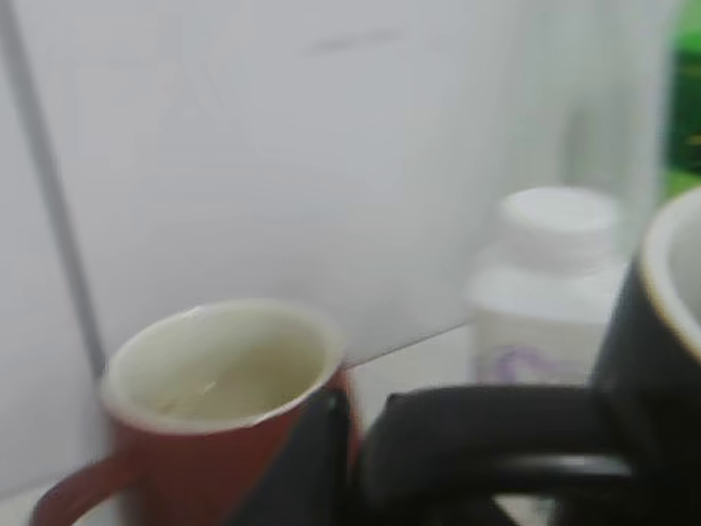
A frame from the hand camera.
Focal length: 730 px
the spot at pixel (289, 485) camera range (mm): 87
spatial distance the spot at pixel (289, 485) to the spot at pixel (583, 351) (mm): 176
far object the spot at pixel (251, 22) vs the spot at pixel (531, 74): spot at pixel (531, 74)
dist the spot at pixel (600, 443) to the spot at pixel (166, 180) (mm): 256
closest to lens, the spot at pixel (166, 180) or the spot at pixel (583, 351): spot at pixel (583, 351)
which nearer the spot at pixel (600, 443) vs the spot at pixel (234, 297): spot at pixel (600, 443)
